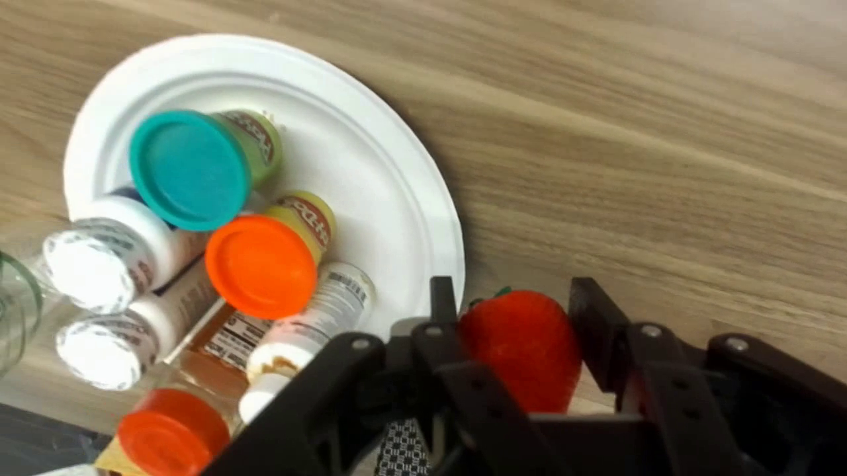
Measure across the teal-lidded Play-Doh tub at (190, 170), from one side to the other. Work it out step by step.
Physical size ~ 4.9 cm
Edge pixels: (205, 113), (206, 230)
Size in pixels = sqrt((206 - 205)**2 + (230 - 113)**2) = 117 px
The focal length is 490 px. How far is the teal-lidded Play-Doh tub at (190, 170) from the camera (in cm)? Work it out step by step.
Distance from the camera = focal length * physical size / size in pixels = 490 * 4.9 / 117 = 20.5 cm
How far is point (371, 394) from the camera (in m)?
0.114
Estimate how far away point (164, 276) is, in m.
0.218
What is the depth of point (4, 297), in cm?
23.6
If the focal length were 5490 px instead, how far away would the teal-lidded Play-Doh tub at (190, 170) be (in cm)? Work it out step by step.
Distance from the camera = focal length * physical size / size in pixels = 5490 * 4.9 / 117 = 229.9 cm
